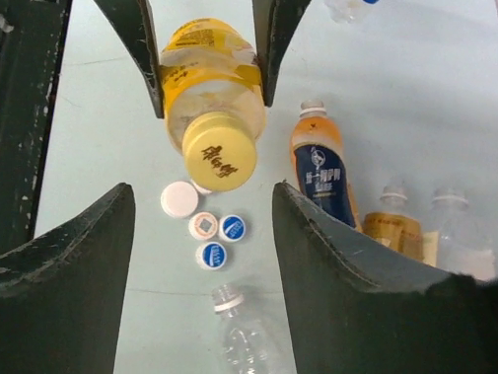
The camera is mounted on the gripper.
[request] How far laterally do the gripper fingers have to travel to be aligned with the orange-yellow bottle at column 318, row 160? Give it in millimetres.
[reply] Right: 128 millimetres.
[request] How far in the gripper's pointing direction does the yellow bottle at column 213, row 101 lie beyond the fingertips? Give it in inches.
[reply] 2.3 inches.
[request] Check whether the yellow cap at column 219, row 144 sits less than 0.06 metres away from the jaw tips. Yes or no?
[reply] Yes.
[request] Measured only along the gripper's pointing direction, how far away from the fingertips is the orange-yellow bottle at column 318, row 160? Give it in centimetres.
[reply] 20.2 centimetres.
